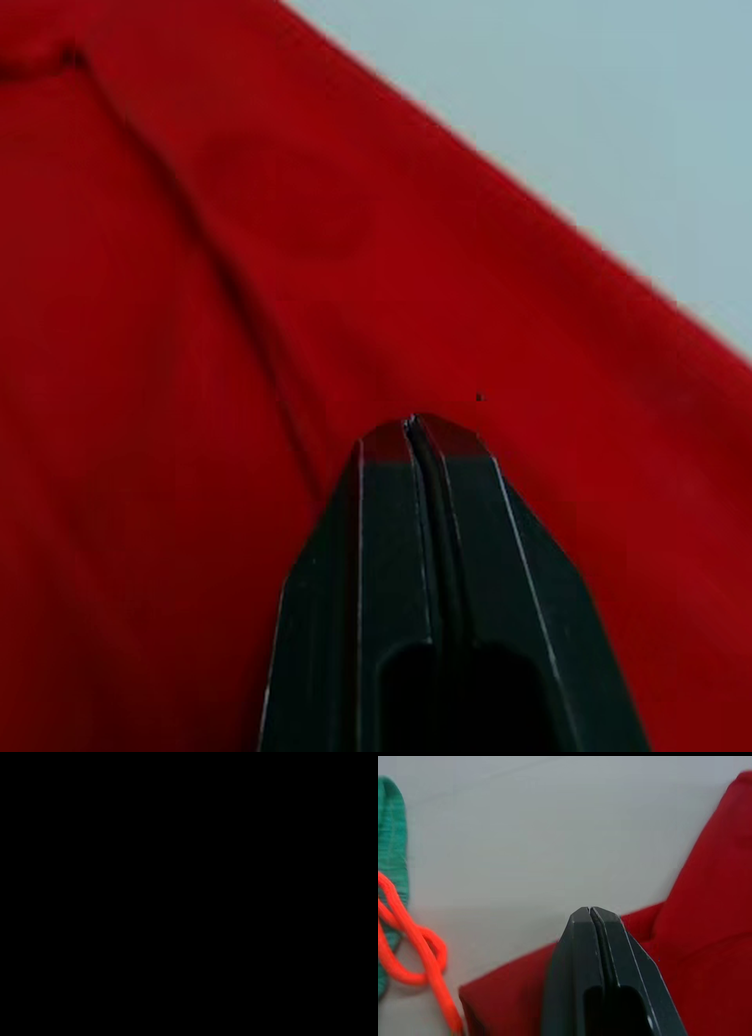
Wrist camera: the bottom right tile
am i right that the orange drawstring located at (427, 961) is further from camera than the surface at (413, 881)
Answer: no
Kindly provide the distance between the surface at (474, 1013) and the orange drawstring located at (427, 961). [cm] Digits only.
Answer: 4
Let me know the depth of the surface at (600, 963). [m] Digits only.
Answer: 0.06
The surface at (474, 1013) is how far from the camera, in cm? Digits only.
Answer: 7
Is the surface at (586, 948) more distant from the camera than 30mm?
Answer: yes
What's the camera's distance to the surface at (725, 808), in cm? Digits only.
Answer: 18
